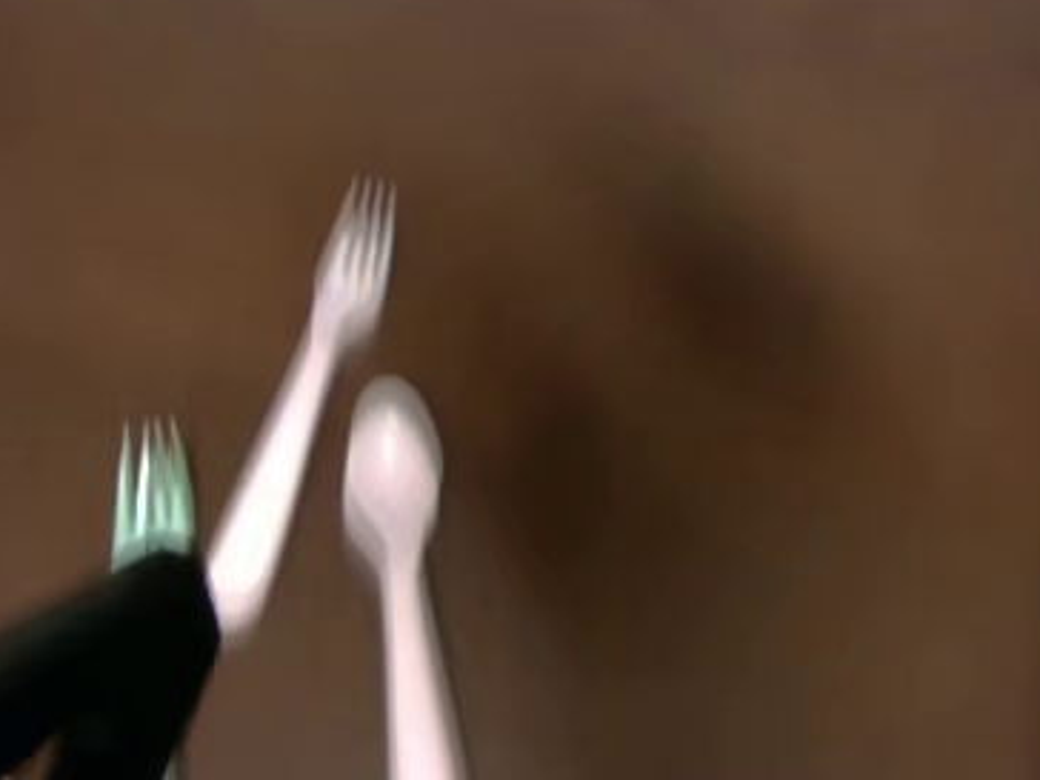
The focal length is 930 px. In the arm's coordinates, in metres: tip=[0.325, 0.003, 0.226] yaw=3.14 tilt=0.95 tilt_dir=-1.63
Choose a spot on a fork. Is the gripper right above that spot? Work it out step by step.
Fork: at (355, 261)
Spot straight below the gripper: (567, 709)
Offset right in the image ≈ -0.091 m
Offset up in the image ≈ 0.161 m
Image right, in the arm's axes = (cos(yaw), sin(yaw)) = (cos(3.14), sin(3.14)) = (-1.000, 0.002)
Image up, in the arm's axes = (-sin(yaw), cos(yaw)) = (-0.002, -1.000)
Move = offset right · image right + offset up · image up = -0.091 · (-1.000, 0.002) + 0.161 · (-0.002, -1.000) = (0.091, -0.161) m
Goal = tip + move = (0.325, 0.003) + (0.091, -0.161) = (0.416, -0.158) m
Length of the move = √(0.091² + (-0.161)²) = 0.185 m
Lined up (within 0.02 m)? 0.185 ≥ 0.02, so no
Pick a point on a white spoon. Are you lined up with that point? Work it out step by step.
White spoon: at (392, 450)
Spot straight below the gripper: (567, 709)
Offset right in the image ≈ -0.066 m
Offset up in the image ≈ 0.083 m
Image right, in the arm's axes = (cos(yaw), sin(yaw)) = (cos(3.14), sin(3.14)) = (-1.000, 0.002)
Image up, in the arm's axes = (-sin(yaw), cos(yaw)) = (-0.002, -1.000)
Move = offset right · image right + offset up · image up = -0.066 · (-1.000, 0.002) + 0.083 · (-0.002, -1.000) = (0.066, -0.083) m
Goal = tip + move = (0.325, 0.003) + (0.066, -0.083) = (0.391, -0.080) m
Length of the move = √(0.066² + (-0.083)²) = 0.106 m
Lined up (within 0.02 m)? 0.106 ≥ 0.02, so no
